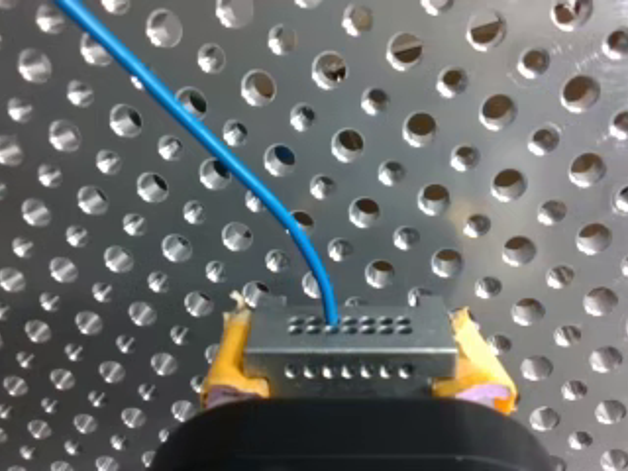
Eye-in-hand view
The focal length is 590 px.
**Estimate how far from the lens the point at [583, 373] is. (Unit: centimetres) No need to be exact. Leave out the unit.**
18

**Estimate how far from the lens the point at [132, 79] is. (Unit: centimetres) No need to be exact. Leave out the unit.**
17

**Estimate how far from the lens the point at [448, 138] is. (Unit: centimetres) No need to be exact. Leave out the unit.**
16

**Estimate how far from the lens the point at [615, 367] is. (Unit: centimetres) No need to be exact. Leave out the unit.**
18

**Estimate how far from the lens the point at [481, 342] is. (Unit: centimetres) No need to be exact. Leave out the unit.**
13

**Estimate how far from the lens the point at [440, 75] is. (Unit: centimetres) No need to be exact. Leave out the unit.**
15

